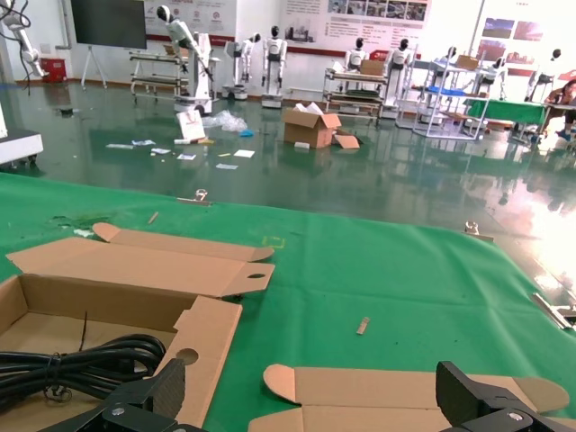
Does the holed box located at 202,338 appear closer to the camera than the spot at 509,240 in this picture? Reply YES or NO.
YES
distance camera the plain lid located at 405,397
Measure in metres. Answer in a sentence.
The depth of the plain lid located at 405,397 is 0.350 metres.
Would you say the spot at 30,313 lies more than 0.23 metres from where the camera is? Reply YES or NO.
YES
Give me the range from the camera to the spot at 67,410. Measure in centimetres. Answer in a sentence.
In this image, the depth of the spot at 67,410 is roughly 30.7 centimetres.
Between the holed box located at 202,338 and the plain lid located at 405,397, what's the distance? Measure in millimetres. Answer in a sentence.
Taking depth into account, the holed box located at 202,338 and the plain lid located at 405,397 are 209 millimetres apart.
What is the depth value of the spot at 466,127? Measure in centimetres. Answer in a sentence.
The spot at 466,127 has a depth from the camera of 554.9 centimetres.
